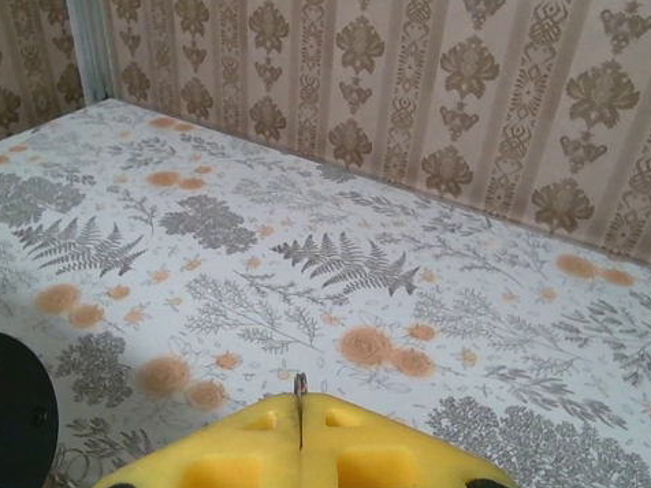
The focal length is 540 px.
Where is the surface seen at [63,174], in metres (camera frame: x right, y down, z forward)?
(-0.345, -0.092, 0.677)

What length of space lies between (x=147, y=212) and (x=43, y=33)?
1.450 ft

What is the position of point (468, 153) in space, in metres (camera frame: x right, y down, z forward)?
(0.178, -0.113, 0.674)

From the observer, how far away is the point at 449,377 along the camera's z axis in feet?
1.49

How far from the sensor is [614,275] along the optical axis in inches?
22.82

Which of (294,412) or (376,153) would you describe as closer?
(294,412)

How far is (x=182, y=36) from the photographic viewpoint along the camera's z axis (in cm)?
81.0

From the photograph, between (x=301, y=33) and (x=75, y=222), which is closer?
(x=75, y=222)

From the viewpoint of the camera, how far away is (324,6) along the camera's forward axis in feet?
2.19

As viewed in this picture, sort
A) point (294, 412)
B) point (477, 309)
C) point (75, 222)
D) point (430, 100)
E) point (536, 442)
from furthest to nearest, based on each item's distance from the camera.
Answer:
point (430, 100)
point (75, 222)
point (477, 309)
point (536, 442)
point (294, 412)

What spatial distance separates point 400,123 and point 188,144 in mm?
307

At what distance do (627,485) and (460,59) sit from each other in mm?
450

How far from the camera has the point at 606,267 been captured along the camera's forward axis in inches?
23.31

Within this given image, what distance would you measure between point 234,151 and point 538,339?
47.1cm

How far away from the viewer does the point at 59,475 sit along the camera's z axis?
358mm

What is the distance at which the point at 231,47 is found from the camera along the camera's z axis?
30.45 inches

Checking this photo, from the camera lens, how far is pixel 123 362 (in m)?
0.44

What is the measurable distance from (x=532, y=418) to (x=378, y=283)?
0.608 feet

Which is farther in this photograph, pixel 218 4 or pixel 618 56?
pixel 218 4

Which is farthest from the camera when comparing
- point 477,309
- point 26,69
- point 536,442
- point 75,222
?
point 26,69

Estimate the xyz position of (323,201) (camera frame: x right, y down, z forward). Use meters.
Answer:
(-0.003, -0.053, 0.663)

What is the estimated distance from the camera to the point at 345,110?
2.396 feet

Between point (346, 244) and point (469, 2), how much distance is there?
30.0cm
